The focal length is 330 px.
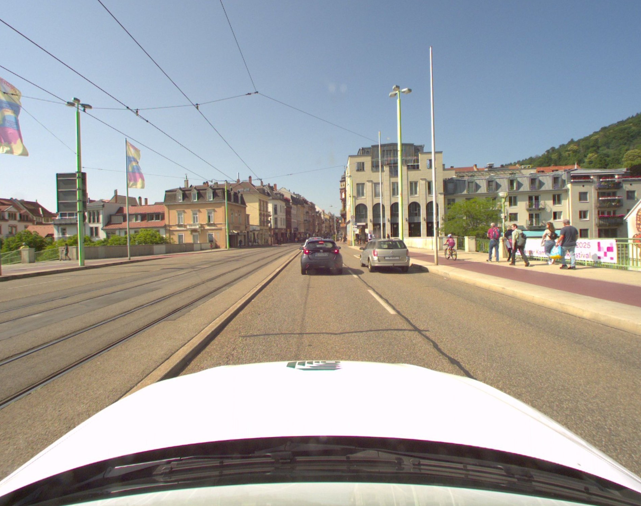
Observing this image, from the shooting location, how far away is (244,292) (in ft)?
29.1

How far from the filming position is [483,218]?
4301 cm

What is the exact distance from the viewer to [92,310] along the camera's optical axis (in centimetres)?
710

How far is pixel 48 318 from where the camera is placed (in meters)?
6.31

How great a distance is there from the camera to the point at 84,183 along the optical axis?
2097 cm

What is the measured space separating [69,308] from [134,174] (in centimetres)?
2278

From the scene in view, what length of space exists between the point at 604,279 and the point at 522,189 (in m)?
50.6

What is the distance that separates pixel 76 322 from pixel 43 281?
11198 millimetres

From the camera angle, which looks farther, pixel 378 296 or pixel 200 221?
pixel 200 221

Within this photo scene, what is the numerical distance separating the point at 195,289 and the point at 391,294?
562 cm

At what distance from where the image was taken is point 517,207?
52.6 metres

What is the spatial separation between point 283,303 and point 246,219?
61077 millimetres

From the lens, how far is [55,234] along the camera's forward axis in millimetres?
59536

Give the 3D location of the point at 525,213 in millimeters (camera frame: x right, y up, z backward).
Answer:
(31947, 6138, -52467)

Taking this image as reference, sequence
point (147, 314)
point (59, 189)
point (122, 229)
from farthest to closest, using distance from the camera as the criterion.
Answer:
point (122, 229)
point (59, 189)
point (147, 314)

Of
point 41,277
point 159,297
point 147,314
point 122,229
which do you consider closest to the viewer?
point 147,314

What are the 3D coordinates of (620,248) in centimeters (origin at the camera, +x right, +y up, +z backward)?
(995, 17, -1136)

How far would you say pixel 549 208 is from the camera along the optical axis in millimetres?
52015

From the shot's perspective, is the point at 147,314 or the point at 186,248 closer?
the point at 147,314

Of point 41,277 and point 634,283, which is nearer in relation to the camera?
point 634,283

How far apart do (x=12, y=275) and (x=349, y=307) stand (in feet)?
57.9

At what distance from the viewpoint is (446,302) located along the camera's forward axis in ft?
25.4

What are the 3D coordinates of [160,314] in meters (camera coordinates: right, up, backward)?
(-3.18, -1.19, -6.44)
